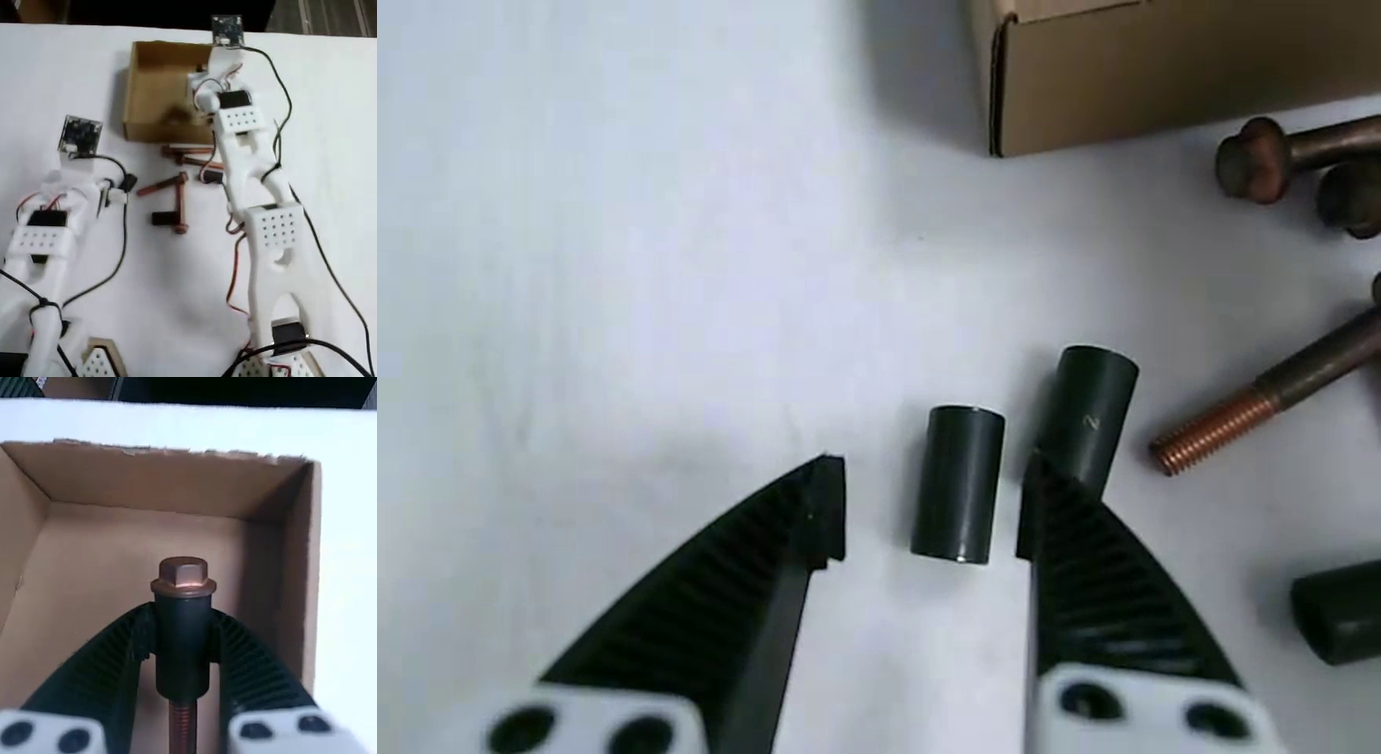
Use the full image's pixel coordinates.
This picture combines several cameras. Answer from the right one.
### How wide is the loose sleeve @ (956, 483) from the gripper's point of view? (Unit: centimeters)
Approximately 1.7 centimeters.

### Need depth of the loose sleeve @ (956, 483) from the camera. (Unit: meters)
Roughly 0.155 meters from the viewpoint.

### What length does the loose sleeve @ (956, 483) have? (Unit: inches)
around 1.3 inches

